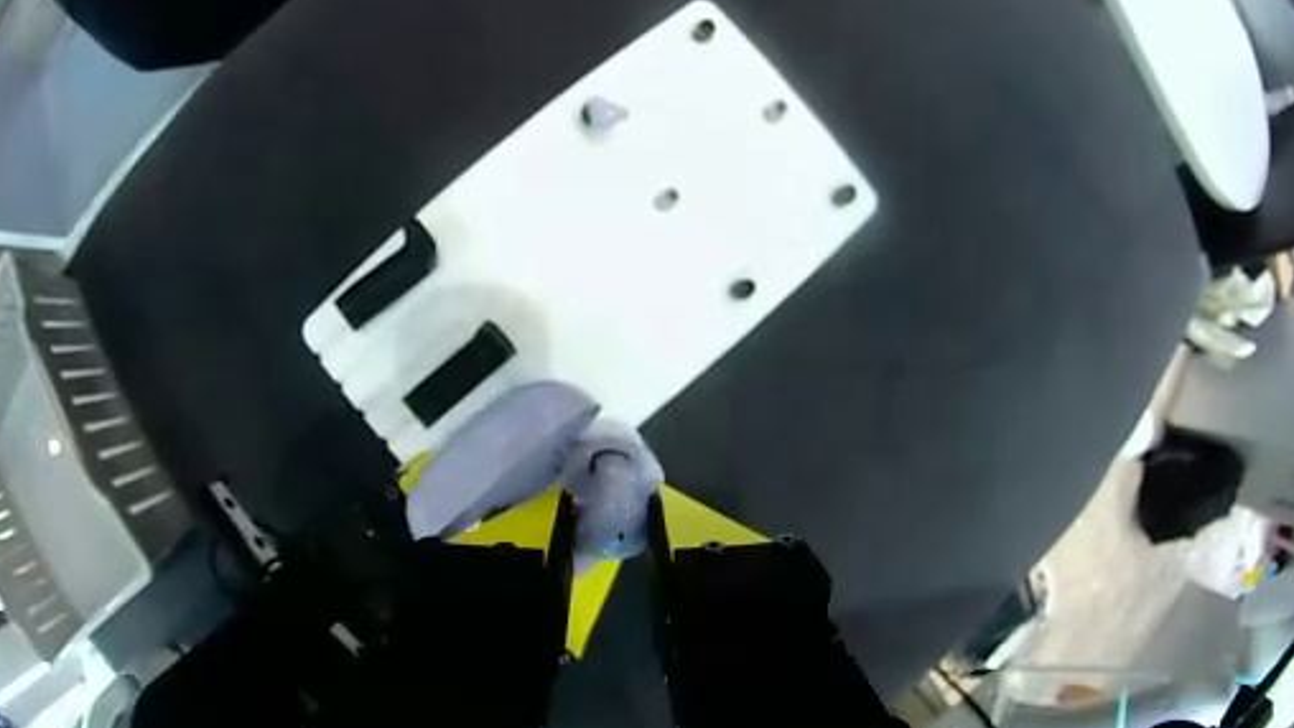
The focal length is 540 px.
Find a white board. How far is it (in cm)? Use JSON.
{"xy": [604, 243], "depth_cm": 27.0}
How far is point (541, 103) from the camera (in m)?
0.273
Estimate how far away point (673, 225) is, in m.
0.273
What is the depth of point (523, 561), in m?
0.088
